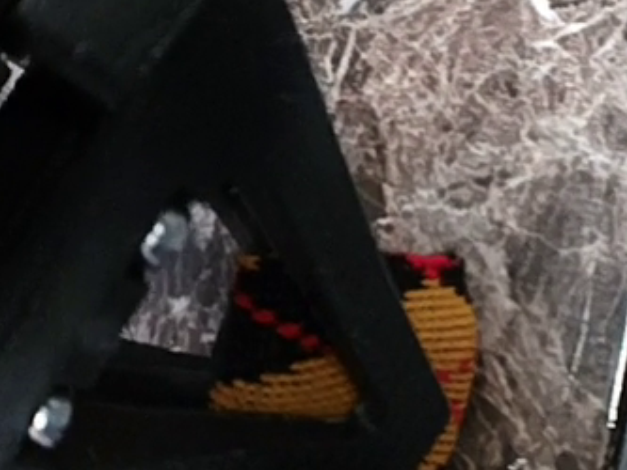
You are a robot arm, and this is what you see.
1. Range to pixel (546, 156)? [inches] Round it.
Pixel (546, 156) sits about 5 in away.
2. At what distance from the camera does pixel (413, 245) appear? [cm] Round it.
Roughly 13 cm from the viewpoint.
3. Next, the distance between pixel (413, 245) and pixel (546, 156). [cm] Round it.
That's roughly 3 cm.
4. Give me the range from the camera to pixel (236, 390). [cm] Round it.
Roughly 9 cm.
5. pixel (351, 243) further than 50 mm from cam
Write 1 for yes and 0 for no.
1
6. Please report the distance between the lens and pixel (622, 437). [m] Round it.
Roughly 0.11 m from the viewpoint.
